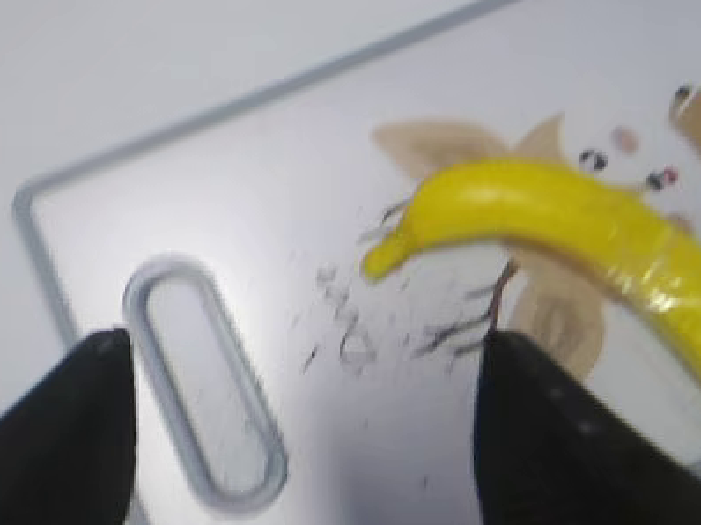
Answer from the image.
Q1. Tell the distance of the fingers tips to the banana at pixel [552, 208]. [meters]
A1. About 0.247 meters

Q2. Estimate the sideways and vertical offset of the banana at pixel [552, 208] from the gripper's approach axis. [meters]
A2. 0.101 meters right and 0.064 meters down

